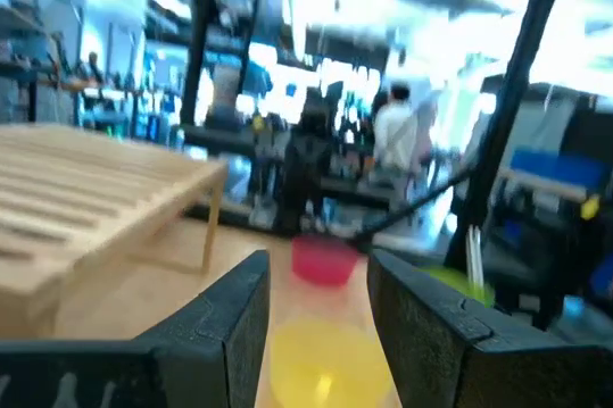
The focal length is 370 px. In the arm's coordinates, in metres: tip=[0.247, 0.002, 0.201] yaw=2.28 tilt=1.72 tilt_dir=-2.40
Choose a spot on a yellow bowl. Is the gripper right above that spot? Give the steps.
Yellow bowl: pixel (331, 374)
Spot straight below the gripper: (292, 393)
Offset right in the picture ~ 0.075 m
Offset up in the picture ~ 0.241 m
Picture right, in the arm's axes = (cos(yaw), sin(yaw)) = (cos(2.28), sin(2.28)) = (-0.651, 0.759)
Picture up, in the arm's axes = (-sin(yaw), cos(yaw)) = (-0.759, -0.651)
Move = offset right * picture right + offset up * picture up = 0.075 * (-0.651, 0.759) + 0.241 * (-0.759, -0.651) = (-0.232, -0.100) m
New position = tip + move = (0.247, 0.002) + (-0.232, -0.100) = (0.015, -0.098) m
Distance to move = sqrt((-0.232)**2 + (-0.100)**2) = 0.253 m
Lined up (within 0.02 m)? 0.253 >= 0.02, so no
